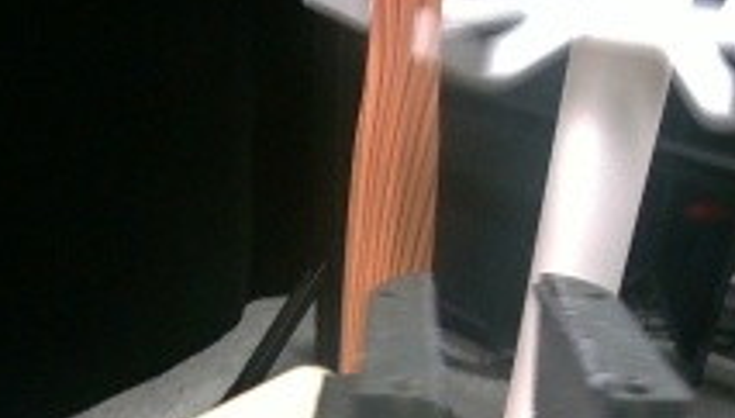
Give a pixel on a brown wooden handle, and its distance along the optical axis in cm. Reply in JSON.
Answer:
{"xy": [391, 136], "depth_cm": 14.5}

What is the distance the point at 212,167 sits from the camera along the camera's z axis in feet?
5.292

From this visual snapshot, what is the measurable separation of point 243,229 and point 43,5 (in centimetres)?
65.7

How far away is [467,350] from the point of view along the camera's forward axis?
1.869 metres

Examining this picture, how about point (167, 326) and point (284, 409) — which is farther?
point (167, 326)

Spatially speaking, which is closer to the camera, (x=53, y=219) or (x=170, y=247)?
(x=53, y=219)

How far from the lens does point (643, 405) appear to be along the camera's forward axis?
69mm

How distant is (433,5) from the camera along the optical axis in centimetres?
13.6

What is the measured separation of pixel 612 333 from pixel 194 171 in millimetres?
1546

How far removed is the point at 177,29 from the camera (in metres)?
1.453

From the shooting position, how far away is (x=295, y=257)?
6.324 feet

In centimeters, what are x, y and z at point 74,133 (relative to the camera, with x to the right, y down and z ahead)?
(-49.8, -12.5, 133.8)

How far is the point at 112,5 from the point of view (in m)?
1.337

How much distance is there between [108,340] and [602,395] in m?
1.557

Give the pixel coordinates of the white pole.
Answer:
(605,136)

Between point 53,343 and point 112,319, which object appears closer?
point 53,343

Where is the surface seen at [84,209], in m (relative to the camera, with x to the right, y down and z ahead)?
(-0.507, 0.004, 1.396)

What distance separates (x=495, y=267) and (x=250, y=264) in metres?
0.594

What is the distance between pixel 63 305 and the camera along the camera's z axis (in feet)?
4.625
